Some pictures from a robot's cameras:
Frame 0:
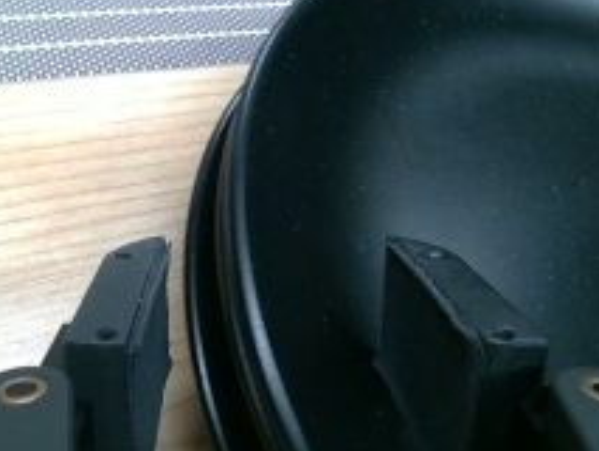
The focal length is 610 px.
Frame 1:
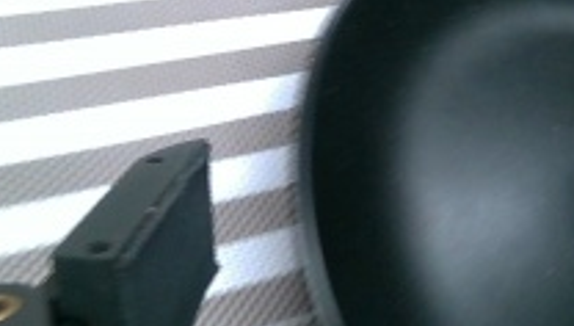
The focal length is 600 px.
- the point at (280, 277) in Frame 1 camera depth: 0.152 meters
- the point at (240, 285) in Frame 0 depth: 0.088 meters
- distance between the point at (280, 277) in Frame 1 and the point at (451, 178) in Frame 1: 0.056 meters
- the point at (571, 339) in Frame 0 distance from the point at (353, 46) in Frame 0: 0.083 meters
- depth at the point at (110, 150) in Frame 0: 0.158 meters
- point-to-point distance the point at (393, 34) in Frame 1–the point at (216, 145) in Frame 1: 0.060 meters
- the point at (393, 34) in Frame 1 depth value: 0.173 meters
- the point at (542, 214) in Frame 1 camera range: 0.170 meters
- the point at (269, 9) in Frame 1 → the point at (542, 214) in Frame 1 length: 0.104 meters
